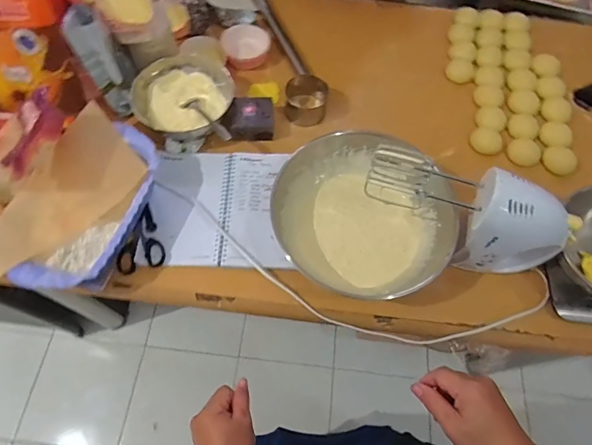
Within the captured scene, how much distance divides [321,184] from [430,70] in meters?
0.382

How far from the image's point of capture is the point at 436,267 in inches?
22.63

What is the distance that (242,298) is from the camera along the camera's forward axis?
61.6cm

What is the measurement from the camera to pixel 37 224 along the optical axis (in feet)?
1.891

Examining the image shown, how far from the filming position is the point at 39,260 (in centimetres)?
56.3

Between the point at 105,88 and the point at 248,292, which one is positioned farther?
the point at 105,88

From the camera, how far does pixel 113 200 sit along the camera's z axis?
0.617 metres

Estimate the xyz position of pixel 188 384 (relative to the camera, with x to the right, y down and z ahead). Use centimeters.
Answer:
(-33.0, 49.5, 123.2)

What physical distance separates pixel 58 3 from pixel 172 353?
37.59 inches

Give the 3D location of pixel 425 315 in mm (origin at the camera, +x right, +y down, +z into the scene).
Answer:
(195, 141, 608)

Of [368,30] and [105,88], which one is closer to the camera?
[105,88]

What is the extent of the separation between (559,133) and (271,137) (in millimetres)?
529

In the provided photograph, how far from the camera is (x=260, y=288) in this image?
617 mm

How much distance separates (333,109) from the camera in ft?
2.488

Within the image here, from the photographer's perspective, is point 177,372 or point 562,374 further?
point 562,374

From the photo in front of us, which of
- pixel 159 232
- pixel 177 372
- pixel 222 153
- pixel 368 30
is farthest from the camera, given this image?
pixel 177 372

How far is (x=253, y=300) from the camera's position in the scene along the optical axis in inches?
24.30

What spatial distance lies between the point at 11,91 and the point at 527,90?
0.926 meters

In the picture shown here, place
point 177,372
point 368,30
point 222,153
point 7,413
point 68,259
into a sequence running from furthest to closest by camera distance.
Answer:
1. point 7,413
2. point 177,372
3. point 368,30
4. point 222,153
5. point 68,259

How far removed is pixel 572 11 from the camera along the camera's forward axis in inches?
36.25

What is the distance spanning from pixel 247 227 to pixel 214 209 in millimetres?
64

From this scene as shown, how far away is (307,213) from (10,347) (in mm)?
1357

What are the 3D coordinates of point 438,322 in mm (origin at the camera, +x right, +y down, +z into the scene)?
(215, 151, 607)
